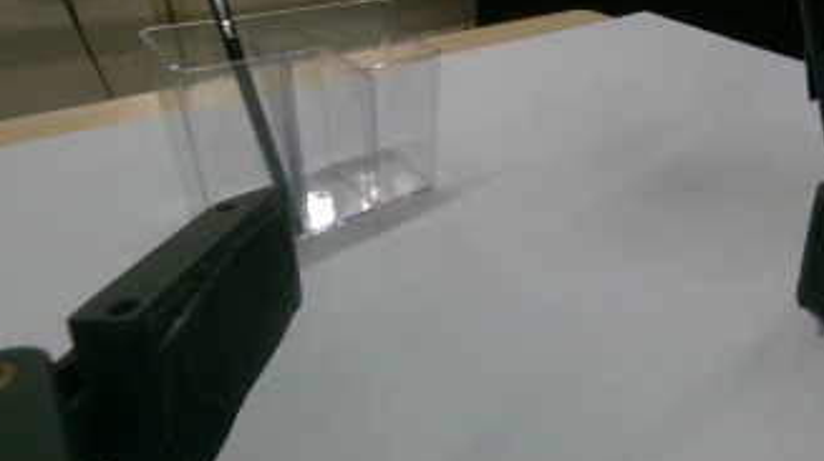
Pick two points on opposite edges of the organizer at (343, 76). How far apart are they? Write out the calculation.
Real span: about 11.7 cm
Opposite edges: (285, 10), (314, 232)
Span in the image = sqrt((314 - 285)^2 + (232 - 10)^2) = 224 px
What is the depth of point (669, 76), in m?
0.521
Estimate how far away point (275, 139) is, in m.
0.247
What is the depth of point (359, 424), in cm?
19.9
